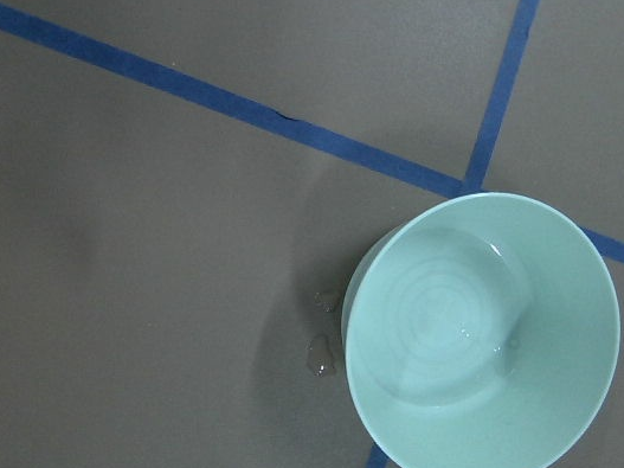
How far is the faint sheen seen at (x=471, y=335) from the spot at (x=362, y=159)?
about 9.8 cm
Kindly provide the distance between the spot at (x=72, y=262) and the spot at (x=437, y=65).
about 18.5 cm
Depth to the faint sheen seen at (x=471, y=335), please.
about 26.4 cm
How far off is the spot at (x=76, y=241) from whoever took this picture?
about 22.8 cm
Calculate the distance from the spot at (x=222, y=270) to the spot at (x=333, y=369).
about 6.9 cm
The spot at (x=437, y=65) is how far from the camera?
about 25.5 cm
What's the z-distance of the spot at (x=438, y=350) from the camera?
about 26.2 cm
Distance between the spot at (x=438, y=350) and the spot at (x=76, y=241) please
about 17.0 cm
